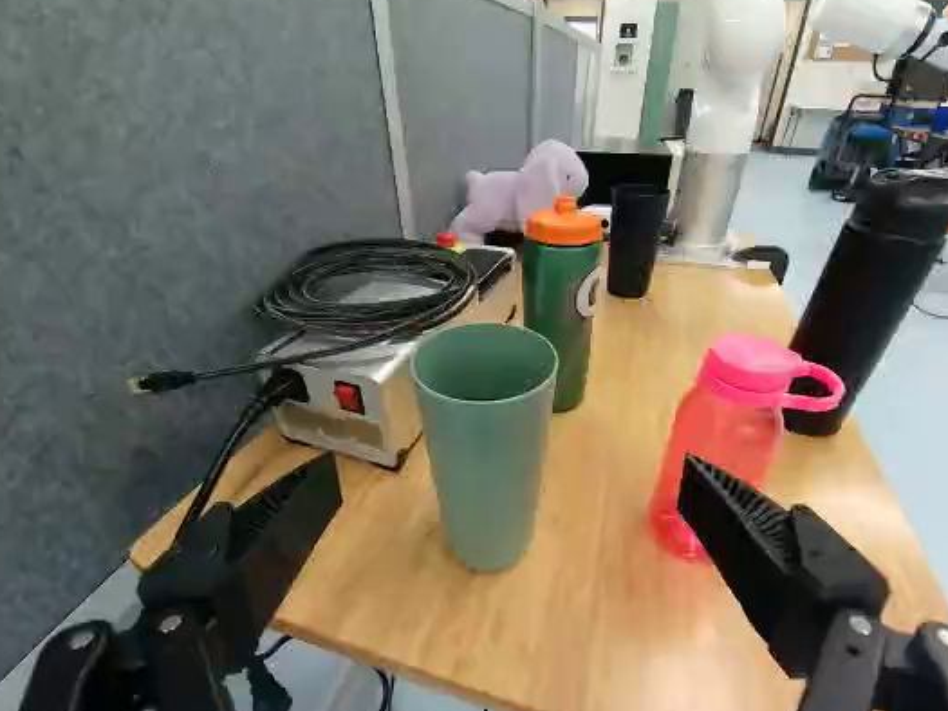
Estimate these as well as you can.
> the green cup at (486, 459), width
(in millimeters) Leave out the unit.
70
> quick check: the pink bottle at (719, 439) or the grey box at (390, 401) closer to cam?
pink bottle
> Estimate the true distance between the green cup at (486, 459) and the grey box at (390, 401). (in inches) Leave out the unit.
5.9
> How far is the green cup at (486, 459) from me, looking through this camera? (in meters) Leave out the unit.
0.244
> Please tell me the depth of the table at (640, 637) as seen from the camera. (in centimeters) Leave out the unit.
28.0
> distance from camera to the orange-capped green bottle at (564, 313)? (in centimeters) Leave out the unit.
40.1
